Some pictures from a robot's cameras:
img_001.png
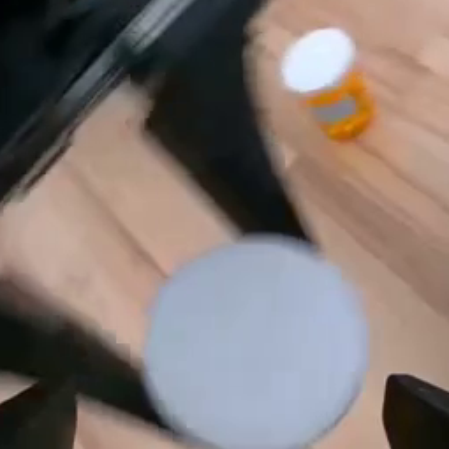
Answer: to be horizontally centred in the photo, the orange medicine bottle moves left.
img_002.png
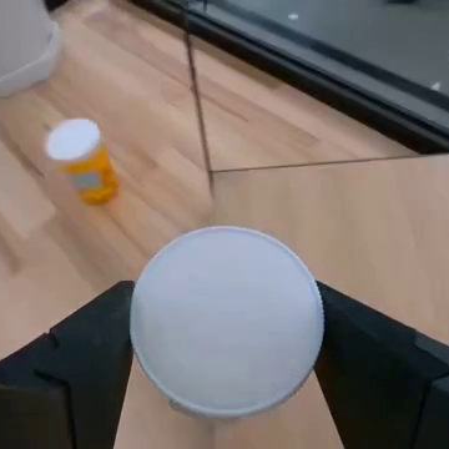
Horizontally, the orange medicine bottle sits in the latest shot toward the left.
